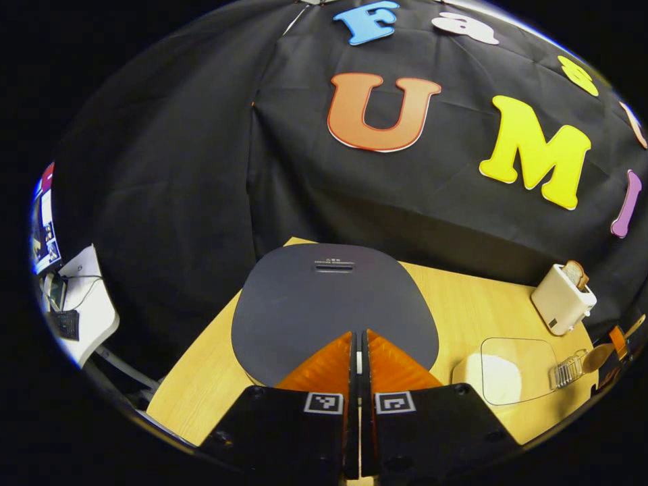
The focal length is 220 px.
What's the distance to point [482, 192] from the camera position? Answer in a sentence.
The depth is 43.0 cm.

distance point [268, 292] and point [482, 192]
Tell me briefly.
roughly 55.3 cm

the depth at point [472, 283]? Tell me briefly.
Close to 52.5 cm.

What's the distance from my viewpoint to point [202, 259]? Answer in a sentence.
It's about 71.3 cm away.

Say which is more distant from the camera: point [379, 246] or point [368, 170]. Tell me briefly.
point [379, 246]

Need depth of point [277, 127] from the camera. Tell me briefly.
Depth: 57.7 cm.

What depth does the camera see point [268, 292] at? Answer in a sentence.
That's 22.7 cm.

